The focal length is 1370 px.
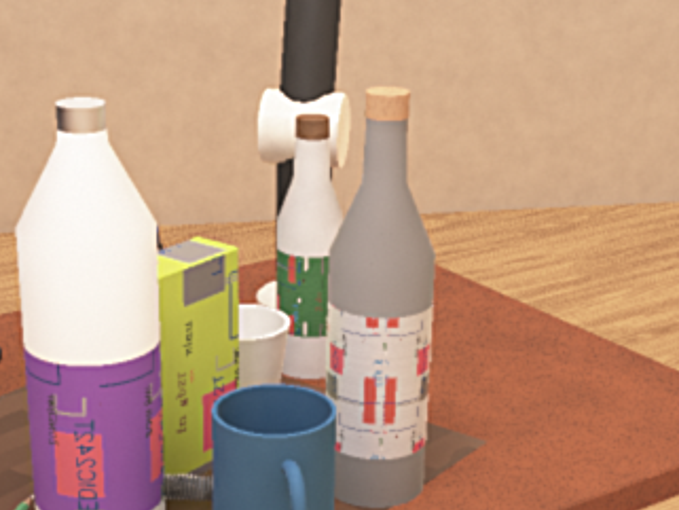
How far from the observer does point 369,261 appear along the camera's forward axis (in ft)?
3.10

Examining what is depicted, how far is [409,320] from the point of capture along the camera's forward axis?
962 mm

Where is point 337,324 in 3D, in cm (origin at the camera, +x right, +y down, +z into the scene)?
(-0.2, 5.0, 97.4)

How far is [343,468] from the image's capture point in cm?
100.2

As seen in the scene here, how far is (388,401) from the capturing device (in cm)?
97.6

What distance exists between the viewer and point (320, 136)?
1172mm

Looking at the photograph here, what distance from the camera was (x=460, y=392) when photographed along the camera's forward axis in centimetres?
120.5

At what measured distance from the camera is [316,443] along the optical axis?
0.87 meters

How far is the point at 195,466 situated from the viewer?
103.6 cm

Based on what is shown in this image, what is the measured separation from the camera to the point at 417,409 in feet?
3.26
